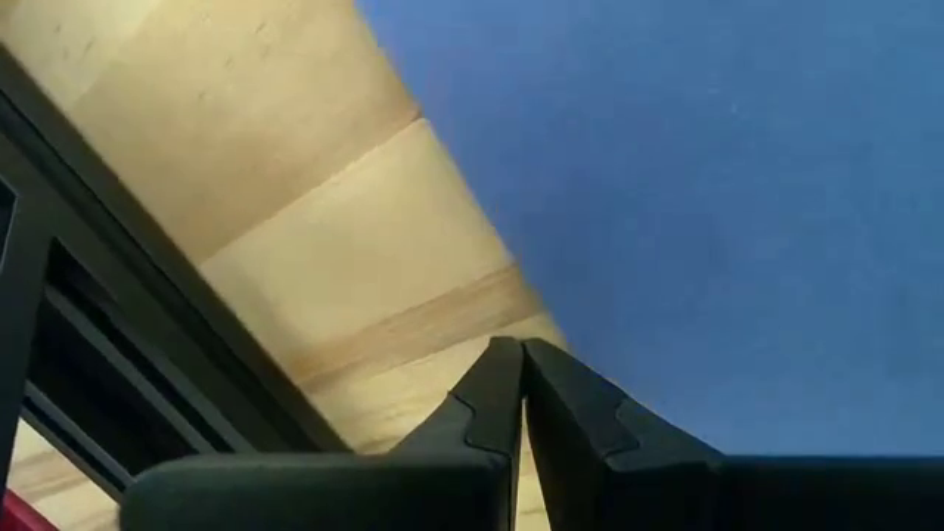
Input: What's the distance from the claw tips to the blue sheet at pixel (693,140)?
a. 3.1 centimeters b. 5.7 centimeters c. 10.6 centimeters d. 1.7 centimeters
Output: b. 5.7 centimeters
